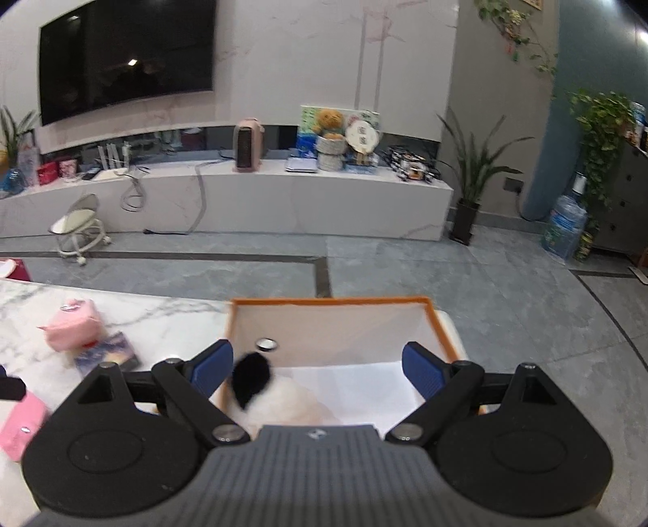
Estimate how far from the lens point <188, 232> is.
About 1449 mm from the camera.
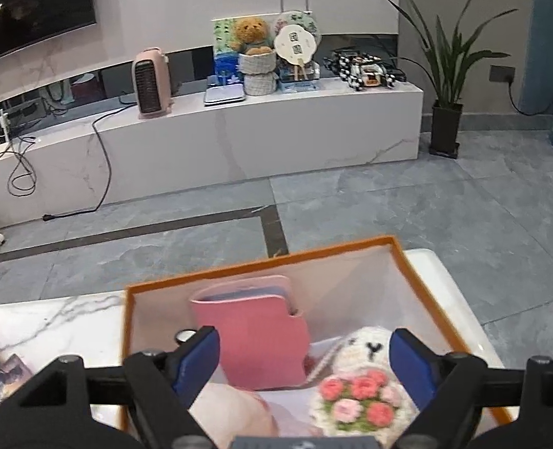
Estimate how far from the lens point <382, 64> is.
About 1421 mm from the camera.
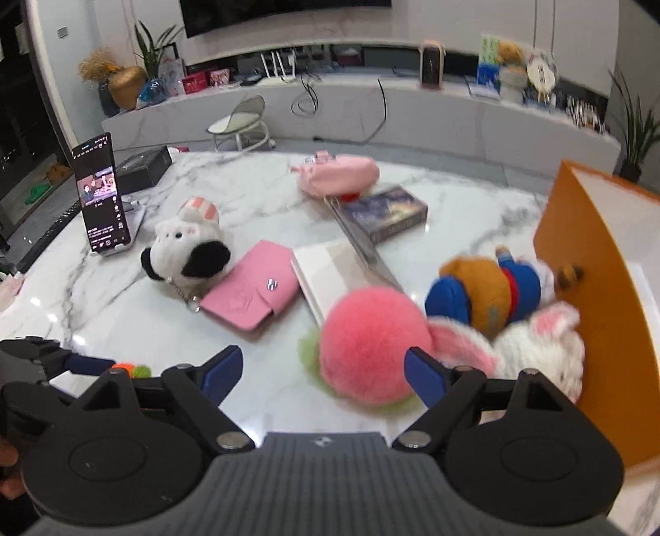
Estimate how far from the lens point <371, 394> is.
About 192 mm from the camera.
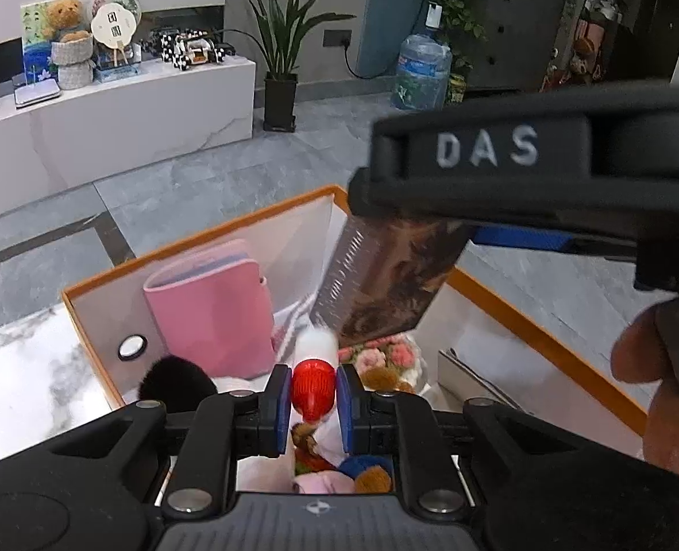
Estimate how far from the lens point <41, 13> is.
About 907 mm from the camera.
